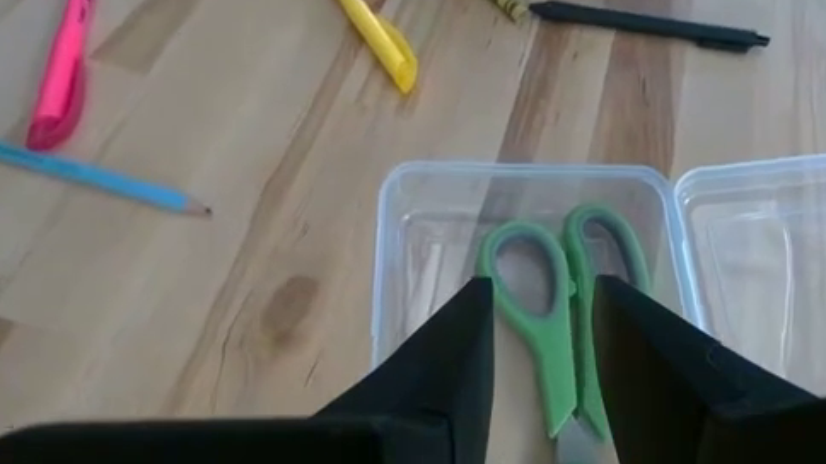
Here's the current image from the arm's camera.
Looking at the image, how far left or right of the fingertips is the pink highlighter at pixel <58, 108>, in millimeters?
Left 211mm.
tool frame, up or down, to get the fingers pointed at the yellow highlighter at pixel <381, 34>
Up.
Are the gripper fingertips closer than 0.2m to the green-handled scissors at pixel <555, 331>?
Yep.
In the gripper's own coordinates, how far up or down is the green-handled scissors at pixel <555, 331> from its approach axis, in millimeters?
Down 75mm.
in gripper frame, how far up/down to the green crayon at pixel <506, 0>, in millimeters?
Up 56mm.
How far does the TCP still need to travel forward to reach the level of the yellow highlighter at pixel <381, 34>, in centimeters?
21.4cm.
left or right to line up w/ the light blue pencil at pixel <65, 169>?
Left.
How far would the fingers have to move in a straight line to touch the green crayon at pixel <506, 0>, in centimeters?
25.8cm.
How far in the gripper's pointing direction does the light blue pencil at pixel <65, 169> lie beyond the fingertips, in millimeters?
143mm.
